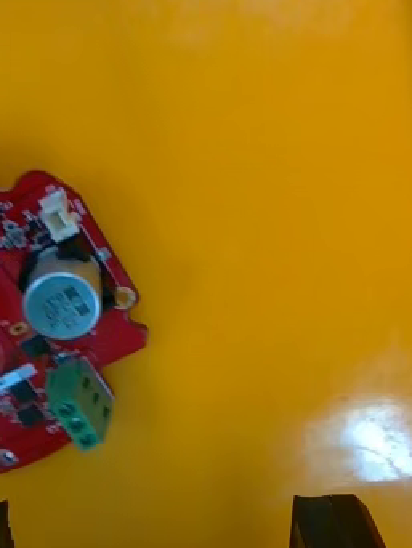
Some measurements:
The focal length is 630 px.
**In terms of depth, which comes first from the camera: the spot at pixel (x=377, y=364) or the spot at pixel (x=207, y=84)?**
The spot at pixel (x=207, y=84)

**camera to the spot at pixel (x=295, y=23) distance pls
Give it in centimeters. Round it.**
Approximately 14 centimetres

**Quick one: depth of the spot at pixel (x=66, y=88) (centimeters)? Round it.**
Approximately 14 centimetres

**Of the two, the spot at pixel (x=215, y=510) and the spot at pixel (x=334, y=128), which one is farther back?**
The spot at pixel (x=215, y=510)

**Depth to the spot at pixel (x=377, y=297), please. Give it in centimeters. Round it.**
Approximately 16 centimetres

